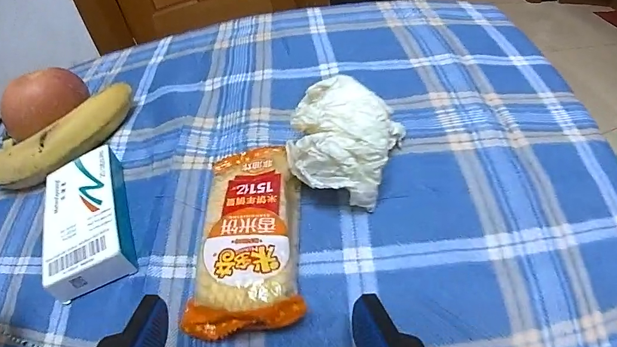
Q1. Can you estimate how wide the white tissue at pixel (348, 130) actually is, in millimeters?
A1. About 48 millimeters across.

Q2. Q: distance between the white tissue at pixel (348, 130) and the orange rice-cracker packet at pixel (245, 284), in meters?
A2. The distance is about 0.077 meters.

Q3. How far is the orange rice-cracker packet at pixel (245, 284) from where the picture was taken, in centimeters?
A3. Roughly 13.7 centimeters.

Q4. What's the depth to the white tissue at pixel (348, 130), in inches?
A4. I'd say 6.0 inches.

